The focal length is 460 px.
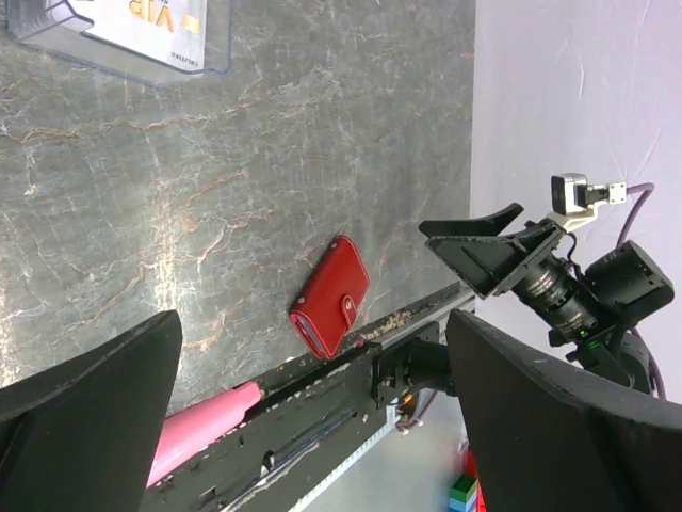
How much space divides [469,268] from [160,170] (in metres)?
0.311

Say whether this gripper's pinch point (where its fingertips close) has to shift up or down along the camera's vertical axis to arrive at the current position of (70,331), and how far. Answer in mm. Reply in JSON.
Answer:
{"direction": "down", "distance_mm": 25}

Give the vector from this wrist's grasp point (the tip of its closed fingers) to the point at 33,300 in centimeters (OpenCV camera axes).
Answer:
(-15.7, 0.5, 9.2)

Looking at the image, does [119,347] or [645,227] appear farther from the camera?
[645,227]

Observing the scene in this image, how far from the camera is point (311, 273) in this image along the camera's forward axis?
1.485 ft

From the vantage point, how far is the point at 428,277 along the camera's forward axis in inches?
27.80

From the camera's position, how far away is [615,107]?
73.2 centimetres

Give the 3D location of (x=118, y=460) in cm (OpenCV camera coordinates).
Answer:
(-4.9, 4.5, 9.8)

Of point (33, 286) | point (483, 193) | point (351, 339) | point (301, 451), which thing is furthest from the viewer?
point (483, 193)

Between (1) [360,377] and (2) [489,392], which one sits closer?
(2) [489,392]

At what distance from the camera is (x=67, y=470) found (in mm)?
77

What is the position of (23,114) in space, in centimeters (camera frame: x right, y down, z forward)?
(-16.4, -7.3, 23.0)

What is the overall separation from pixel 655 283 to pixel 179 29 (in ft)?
1.556

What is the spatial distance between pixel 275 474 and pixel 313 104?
0.346 metres

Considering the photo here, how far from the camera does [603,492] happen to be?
6.9 cm

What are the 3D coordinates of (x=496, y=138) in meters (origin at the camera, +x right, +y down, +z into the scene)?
(0.274, -0.209, 0.832)

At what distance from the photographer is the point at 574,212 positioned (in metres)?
0.483

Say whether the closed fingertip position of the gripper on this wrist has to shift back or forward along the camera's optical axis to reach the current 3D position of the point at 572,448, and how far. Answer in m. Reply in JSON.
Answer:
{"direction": "back", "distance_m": 0.072}

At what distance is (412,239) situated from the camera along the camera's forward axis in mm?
645

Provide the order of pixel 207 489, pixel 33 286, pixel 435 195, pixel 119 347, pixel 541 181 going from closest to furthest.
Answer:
pixel 119 347 < pixel 33 286 < pixel 207 489 < pixel 435 195 < pixel 541 181

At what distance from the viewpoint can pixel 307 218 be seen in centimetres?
44.1

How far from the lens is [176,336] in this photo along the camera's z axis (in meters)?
0.138

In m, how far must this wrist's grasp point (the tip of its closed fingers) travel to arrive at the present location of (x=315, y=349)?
0.315

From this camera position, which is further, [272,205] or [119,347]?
[272,205]

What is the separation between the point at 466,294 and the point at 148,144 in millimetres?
678

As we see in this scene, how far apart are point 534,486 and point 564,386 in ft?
0.072

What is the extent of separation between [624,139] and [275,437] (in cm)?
68.4
